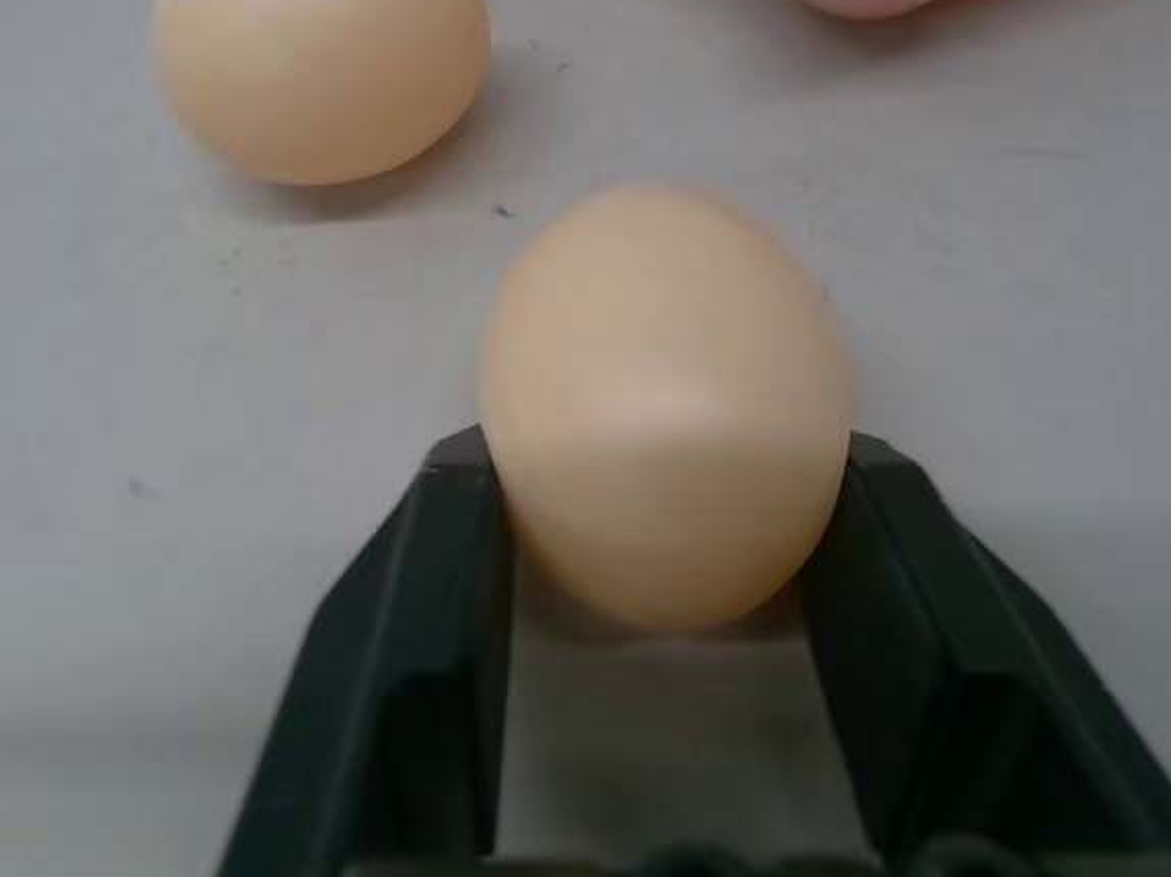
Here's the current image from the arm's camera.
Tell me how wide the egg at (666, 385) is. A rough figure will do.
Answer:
around 4 cm
